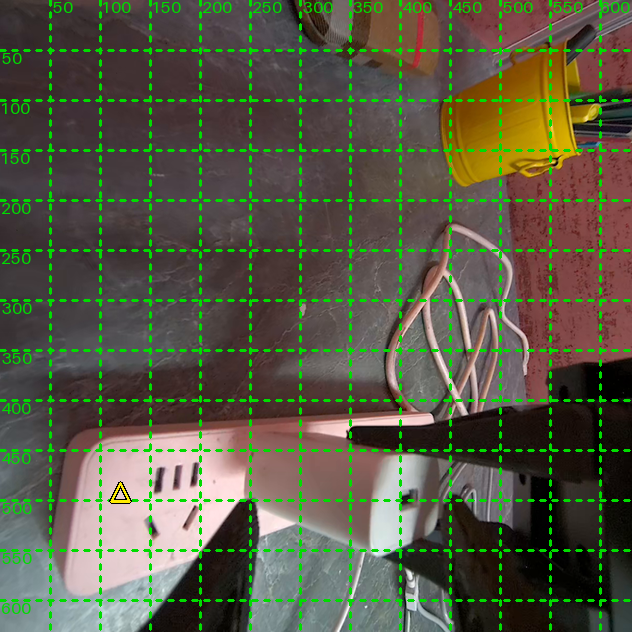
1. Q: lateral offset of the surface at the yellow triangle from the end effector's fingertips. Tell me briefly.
Probably 0.074 m to the left.
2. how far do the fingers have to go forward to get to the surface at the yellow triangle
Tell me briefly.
Around 0.016 m forward.
